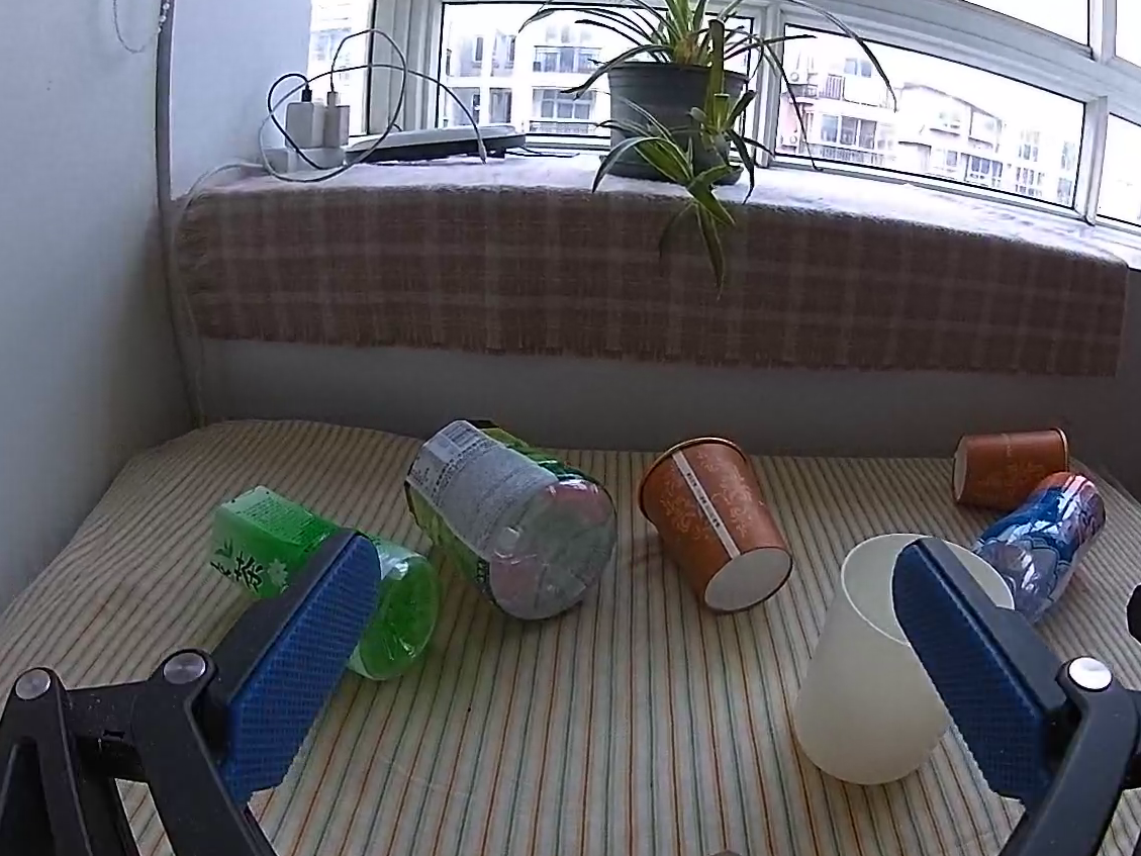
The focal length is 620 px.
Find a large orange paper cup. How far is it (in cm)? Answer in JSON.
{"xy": [709, 514], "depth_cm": 31.7}
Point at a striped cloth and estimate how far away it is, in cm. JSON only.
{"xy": [620, 738], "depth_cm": 23.7}
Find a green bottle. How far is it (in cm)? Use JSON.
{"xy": [266, 537], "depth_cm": 25.3}
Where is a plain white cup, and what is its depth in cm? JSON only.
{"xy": [867, 715], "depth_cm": 19.5}
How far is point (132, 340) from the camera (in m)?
0.409
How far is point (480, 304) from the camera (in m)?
0.478
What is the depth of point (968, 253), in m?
0.477
